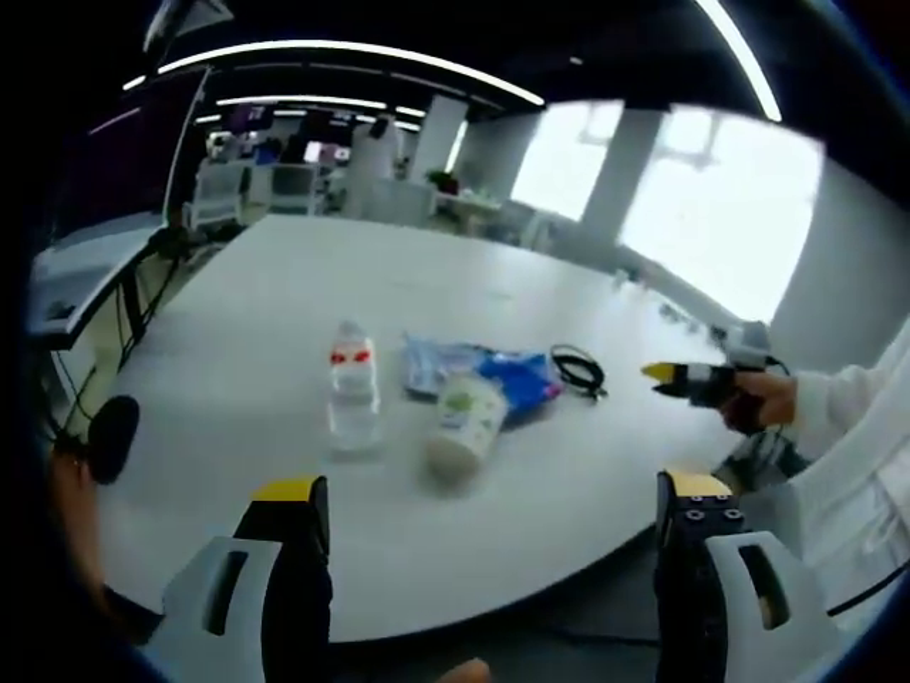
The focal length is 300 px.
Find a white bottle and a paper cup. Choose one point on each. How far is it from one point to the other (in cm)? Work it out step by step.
White bottle: at (356, 390), depth ~ 26.2 cm
Paper cup: at (472, 406), depth ~ 27.0 cm
Gap in the image plane ~ 11.0 cm
Depth gap = 27.0 - 26.2 = 0.8 cm
Distance = sqrt(gap in the image plane**2 + depth gap**2) = sqrt(11.0**2 + 0.8**2) = 11.0 cm
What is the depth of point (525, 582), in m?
0.190
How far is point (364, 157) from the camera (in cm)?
205.8
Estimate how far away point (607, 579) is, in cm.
20.2
